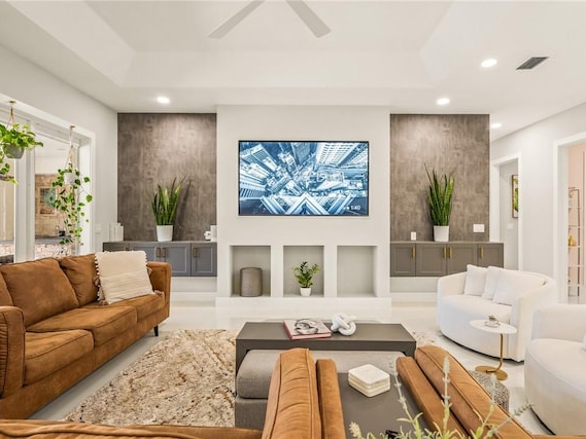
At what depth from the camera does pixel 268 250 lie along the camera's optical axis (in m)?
5.27

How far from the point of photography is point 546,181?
538 centimetres

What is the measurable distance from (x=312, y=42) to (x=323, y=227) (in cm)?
232

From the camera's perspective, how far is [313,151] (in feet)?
16.3

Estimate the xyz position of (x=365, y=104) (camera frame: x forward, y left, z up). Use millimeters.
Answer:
(4901, -993, 1584)

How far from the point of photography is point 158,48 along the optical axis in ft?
14.1

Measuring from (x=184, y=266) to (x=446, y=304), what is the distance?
11.4ft

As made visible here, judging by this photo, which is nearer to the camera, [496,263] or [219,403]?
[219,403]

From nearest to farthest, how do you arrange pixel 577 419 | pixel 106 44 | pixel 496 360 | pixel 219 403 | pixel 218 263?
pixel 577 419 < pixel 219 403 < pixel 496 360 < pixel 106 44 < pixel 218 263

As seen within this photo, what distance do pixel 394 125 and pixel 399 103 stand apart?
0.55 meters

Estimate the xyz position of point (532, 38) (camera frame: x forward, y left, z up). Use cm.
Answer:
(307, -208, 157)

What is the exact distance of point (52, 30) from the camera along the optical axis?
3.19m

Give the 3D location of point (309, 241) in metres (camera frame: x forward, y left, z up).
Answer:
(4.98, -0.23, -0.30)

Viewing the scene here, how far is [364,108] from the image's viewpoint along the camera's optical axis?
4.98 m

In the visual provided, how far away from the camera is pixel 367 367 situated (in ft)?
5.17

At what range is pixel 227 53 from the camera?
171 inches

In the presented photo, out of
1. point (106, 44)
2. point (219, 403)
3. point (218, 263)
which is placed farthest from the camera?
point (218, 263)

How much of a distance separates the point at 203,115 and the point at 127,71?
132 cm

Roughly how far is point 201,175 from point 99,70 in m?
1.95

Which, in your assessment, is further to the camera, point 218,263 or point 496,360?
point 218,263

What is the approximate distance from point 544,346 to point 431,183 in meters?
3.53

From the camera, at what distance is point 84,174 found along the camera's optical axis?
15.8 ft
